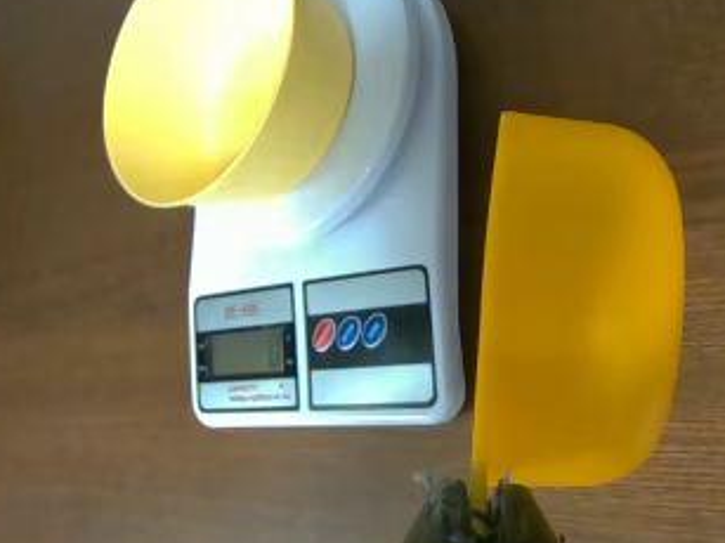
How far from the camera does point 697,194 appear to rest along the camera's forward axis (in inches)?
10.07

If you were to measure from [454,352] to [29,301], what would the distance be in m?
0.35

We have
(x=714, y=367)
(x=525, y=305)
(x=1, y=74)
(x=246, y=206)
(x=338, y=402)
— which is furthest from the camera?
(x=1, y=74)

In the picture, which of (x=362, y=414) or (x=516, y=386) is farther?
(x=362, y=414)

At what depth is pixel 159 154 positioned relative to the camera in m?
0.36

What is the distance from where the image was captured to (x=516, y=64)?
0.32 meters

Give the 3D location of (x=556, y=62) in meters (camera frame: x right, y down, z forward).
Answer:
(0.079, -0.086, 0.304)

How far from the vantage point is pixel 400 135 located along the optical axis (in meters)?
0.31

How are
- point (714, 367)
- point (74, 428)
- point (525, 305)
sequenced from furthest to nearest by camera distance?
point (74, 428)
point (714, 367)
point (525, 305)

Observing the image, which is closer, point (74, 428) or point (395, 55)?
point (395, 55)

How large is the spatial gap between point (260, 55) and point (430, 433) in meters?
0.19

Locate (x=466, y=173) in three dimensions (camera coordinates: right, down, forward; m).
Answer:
(0.045, -0.042, 0.325)

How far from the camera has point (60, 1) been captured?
593 mm

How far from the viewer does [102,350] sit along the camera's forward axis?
0.48 m

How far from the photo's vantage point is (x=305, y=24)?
0.951 ft

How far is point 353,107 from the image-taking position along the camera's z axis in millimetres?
319

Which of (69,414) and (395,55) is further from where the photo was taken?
(69,414)

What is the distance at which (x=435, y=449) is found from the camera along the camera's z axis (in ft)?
1.03

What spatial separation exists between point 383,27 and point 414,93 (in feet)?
0.11

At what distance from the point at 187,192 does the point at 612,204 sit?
0.26 metres

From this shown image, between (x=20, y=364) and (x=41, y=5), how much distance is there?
0.887 feet

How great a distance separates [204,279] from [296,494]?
0.367ft

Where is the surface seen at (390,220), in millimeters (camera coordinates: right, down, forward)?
(13, -21, 317)
